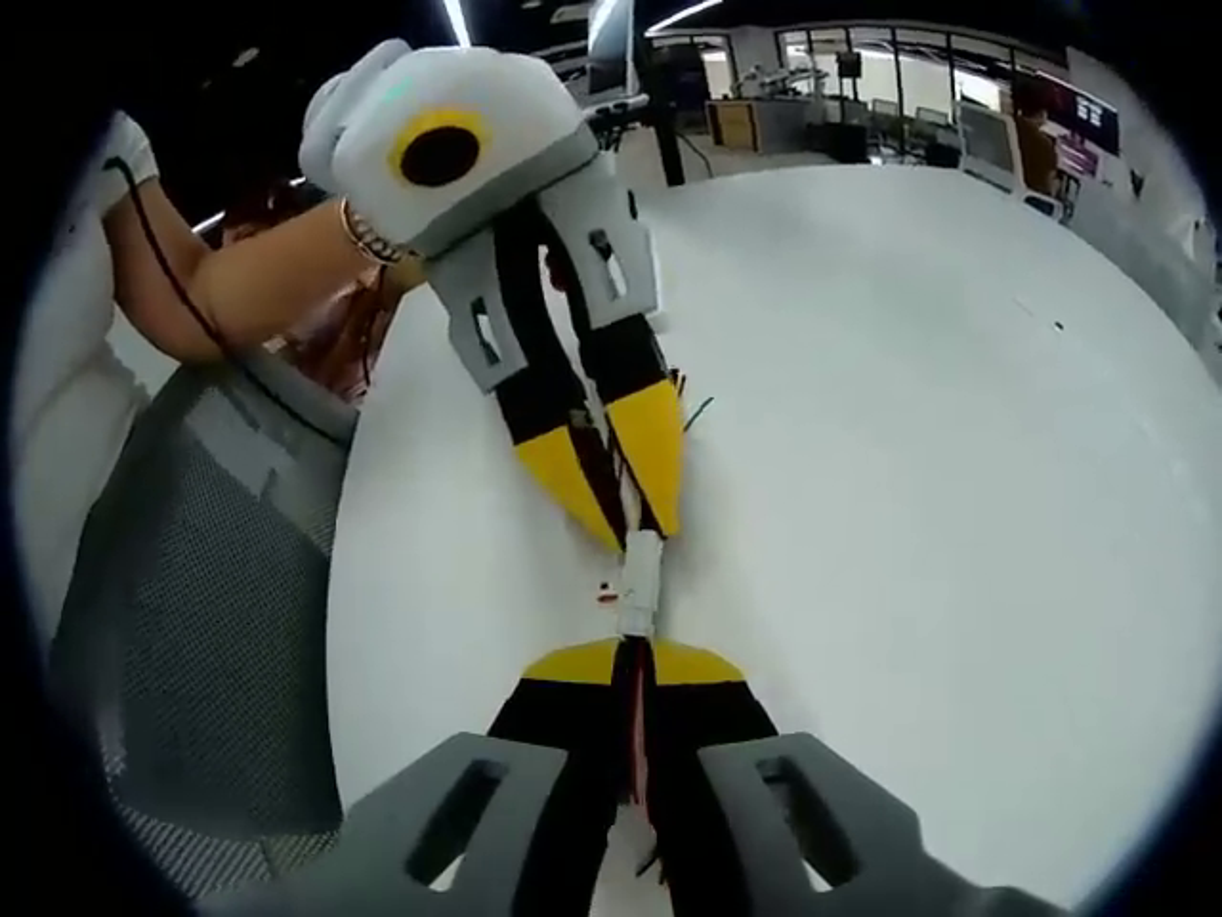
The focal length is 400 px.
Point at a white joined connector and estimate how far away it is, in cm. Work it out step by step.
Pixel: (642, 554)
Endpoints: (633, 635), (648, 532)
Size in the image = √((648 - 633)² + (635 - 532)²) = 104 px
True size ≈ 3.5 cm
Distance = focal length · true size / size in the image = 400 · 3.5 / 104 = 13.5 cm
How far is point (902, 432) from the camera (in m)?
0.168
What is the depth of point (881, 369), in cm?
19.6
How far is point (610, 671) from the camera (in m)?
0.095
